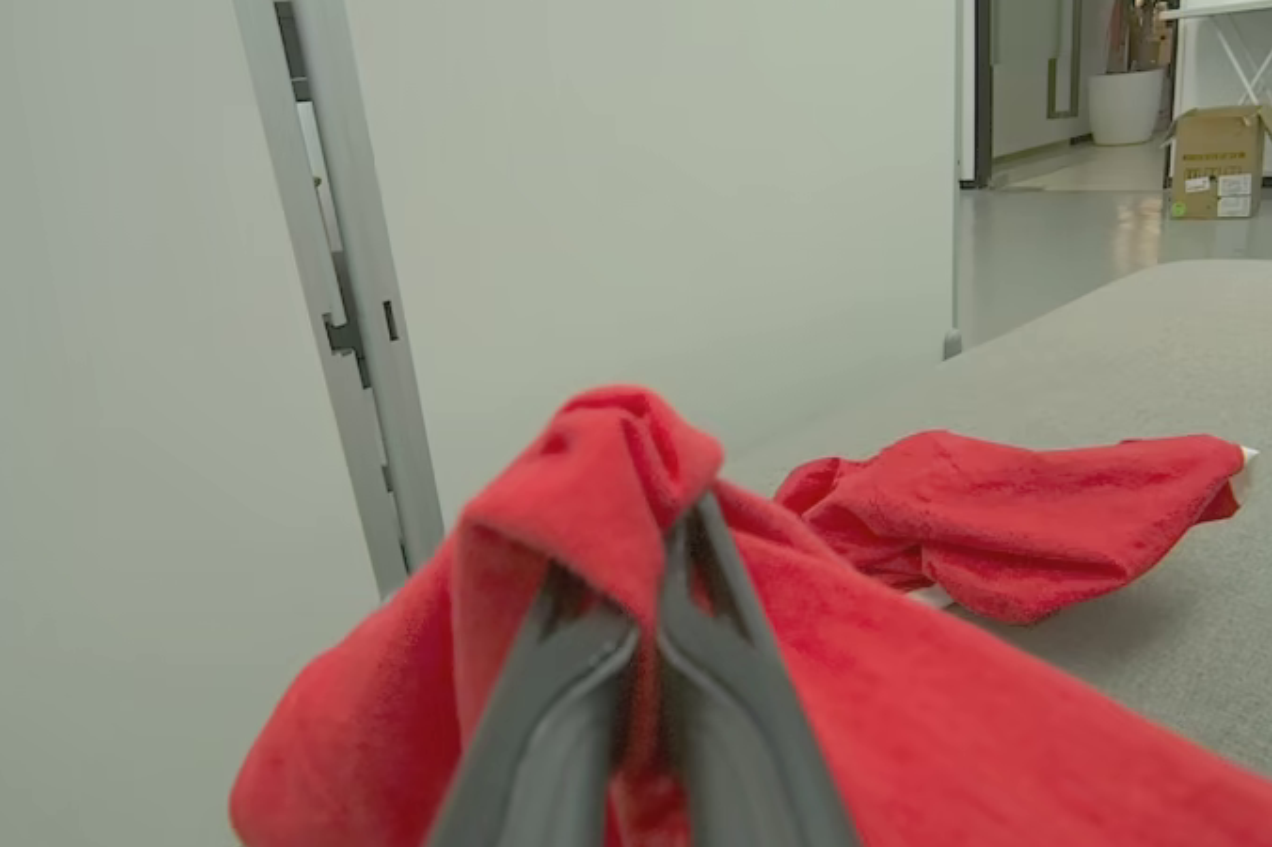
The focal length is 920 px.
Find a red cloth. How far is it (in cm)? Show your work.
Pixel: (1013, 526)
Edges: (1006, 620), (1010, 446)
Apparent span = √((1010 - 1006)² + (620 - 446)²) = 174 px
True span ≈ 9.4 cm
Distance = focal length · true span / apparent span = 920 · 9.4 / 174 = 49.7 cm
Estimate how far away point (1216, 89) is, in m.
3.20
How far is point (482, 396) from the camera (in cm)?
90.0
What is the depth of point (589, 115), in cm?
90.7
